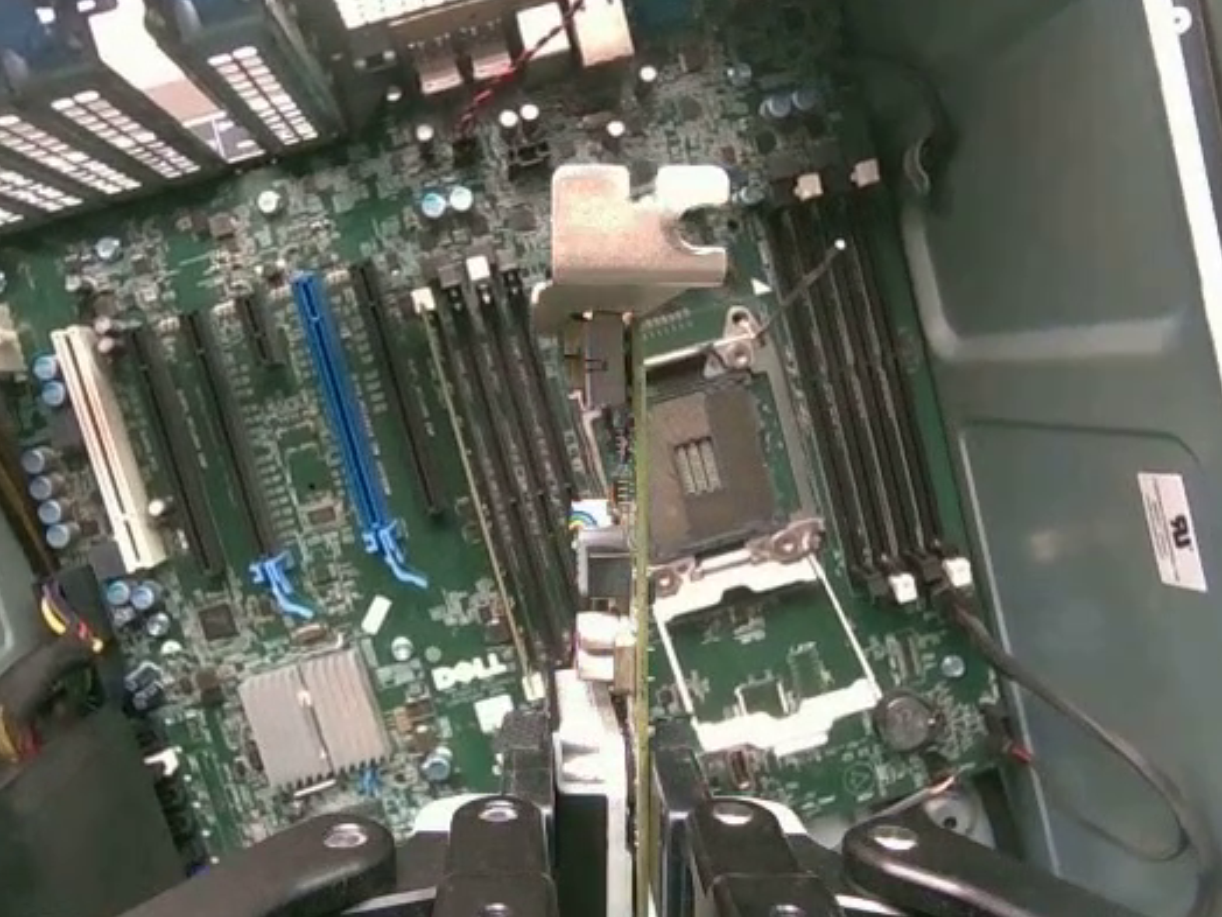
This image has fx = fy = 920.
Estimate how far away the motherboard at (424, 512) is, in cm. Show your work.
True size ≈ 30.4 cm
Edge pixels: (112, 619), (922, 343)
Size in pixels = sqrt((922 - 112)^2 + (619 - 343)^2) = 856 px
Depth = focal length * true size / size in pixels = 920 * 30.4 / 856 = 32.7 cm
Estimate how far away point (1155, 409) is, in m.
0.22
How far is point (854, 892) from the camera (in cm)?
10.0
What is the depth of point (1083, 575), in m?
0.28
